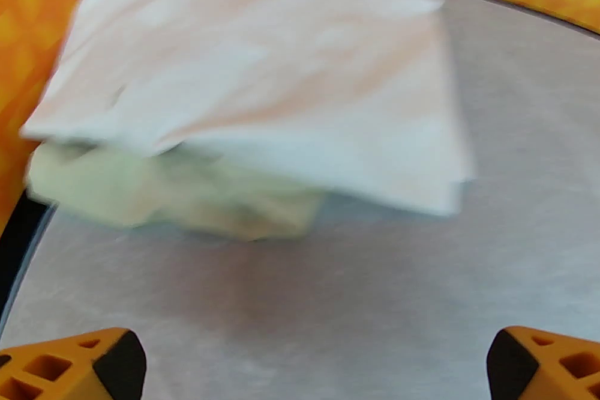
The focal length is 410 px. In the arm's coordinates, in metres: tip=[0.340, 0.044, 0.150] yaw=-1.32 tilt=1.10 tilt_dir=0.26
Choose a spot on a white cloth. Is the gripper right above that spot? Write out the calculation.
White cloth: at (303, 69)
Going straight down, the gripper lands at: (291, 371)
Error right in the image ≈ 0.011 m
Error up in the image ≈ 0.191 m
Image right, in the arm's axes = (cos(yaw), sin(yaw)) = (cos(-1.32), sin(-1.32)) = (0.248, -0.969)
Image up, in the arm's axes = (-sin(yaw), cos(yaw)) = (0.969, 0.248)
Move = error right * image right + error up * image up = 0.011 * (0.248, -0.969) + 0.191 * (0.969, 0.248) = (0.188, 0.037) m
Goal = tip + move = (0.340, 0.044) + (0.188, 0.037) = (0.528, 0.081) m
Distance to move = sqrt(0.188^2 + 0.037^2) = 0.192 m
Lined up (within 0.02 m)? 0.192 >= 0.02, so no
